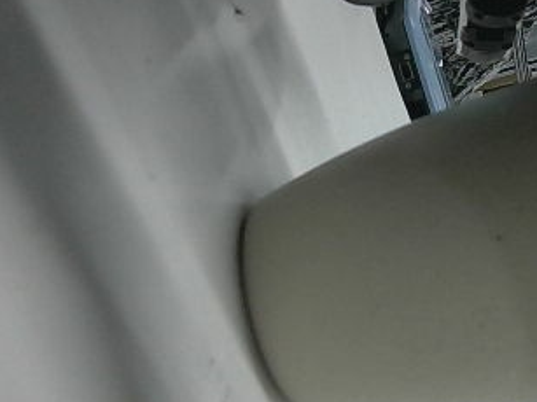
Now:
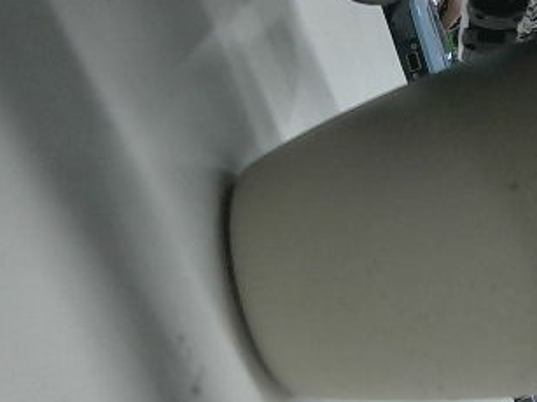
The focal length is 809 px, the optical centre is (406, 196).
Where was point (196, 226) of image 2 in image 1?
[220, 258]
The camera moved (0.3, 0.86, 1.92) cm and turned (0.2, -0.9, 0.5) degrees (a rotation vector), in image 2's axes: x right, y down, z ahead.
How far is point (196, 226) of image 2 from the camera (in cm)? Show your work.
Match in image 1: (220, 258)
Lens distortion: small
Corrected for the turn = (220, 258) rotated by (-0.2, 0.9, -0.5) degrees = (234, 262)
Disparity in x = 234 - 196 = 38 px
Pixels from centre = 234 - 406 = -172 px
Depth = (focal length · move right - pixels from centre · move ahead) / disparity = (809 · 0.3 - (-172) · 1.92) / 38 = (242.7 - (-330.24)) / 38 = 572.94 / 38 = 15.1 cm
